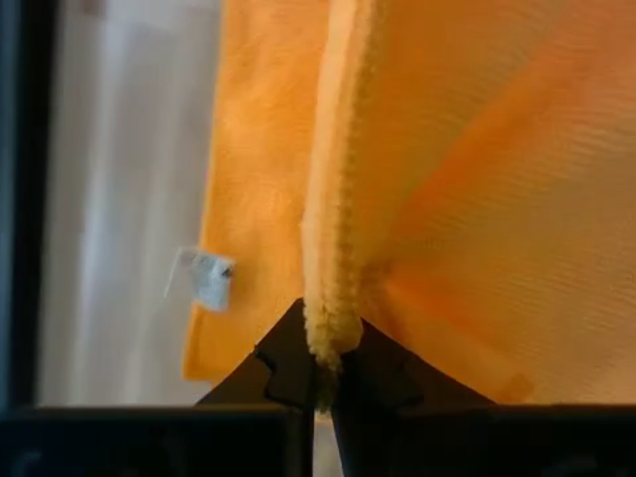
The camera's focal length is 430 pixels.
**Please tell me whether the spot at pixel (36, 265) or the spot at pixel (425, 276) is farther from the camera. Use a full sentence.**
When the spot at pixel (36, 265) and the spot at pixel (425, 276) are compared by camera distance, the farther is the spot at pixel (36, 265).

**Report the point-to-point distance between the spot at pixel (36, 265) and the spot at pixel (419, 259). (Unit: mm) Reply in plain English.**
Straight-line distance, the spot at pixel (36, 265) to the spot at pixel (419, 259): 171 millimeters.

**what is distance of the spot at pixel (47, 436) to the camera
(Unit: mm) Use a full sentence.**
The camera sees the spot at pixel (47, 436) at a depth of 33 millimeters.

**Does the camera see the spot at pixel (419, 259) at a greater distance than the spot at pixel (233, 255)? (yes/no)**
no

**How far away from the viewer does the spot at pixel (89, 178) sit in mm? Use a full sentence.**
Looking through the camera, the spot at pixel (89, 178) is about 172 millimeters away.

